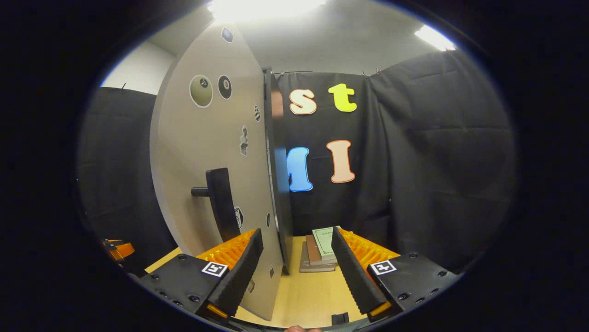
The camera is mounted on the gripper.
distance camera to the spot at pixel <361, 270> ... 6.5 centimetres
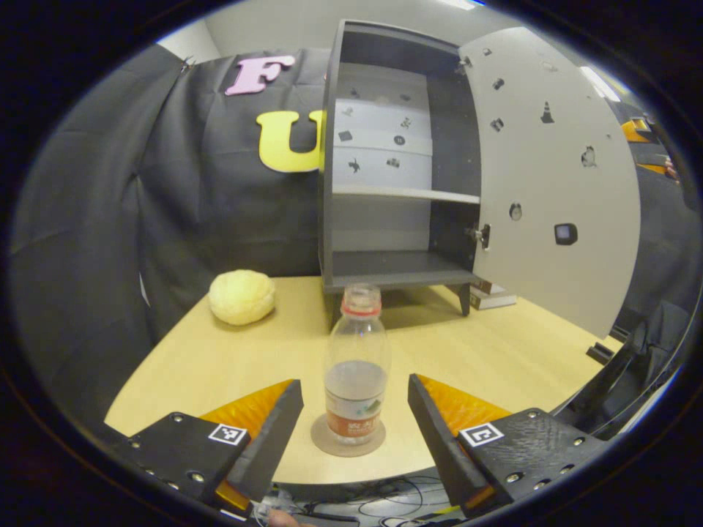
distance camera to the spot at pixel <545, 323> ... 50.0 centimetres
